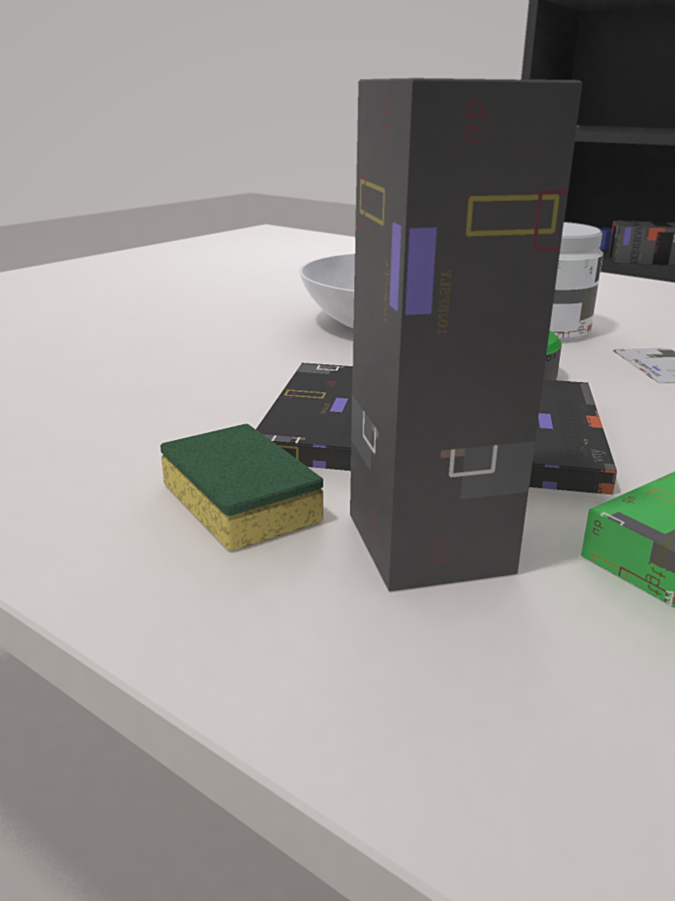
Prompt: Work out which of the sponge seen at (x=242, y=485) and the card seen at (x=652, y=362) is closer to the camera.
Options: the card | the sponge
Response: the sponge

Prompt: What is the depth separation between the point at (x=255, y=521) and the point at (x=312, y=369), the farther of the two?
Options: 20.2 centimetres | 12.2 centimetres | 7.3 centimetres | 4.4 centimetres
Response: 20.2 centimetres

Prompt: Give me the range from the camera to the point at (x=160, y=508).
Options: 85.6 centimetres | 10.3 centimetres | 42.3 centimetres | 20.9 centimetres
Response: 42.3 centimetres

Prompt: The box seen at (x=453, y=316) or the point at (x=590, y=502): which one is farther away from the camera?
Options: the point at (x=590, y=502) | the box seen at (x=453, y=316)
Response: the point at (x=590, y=502)

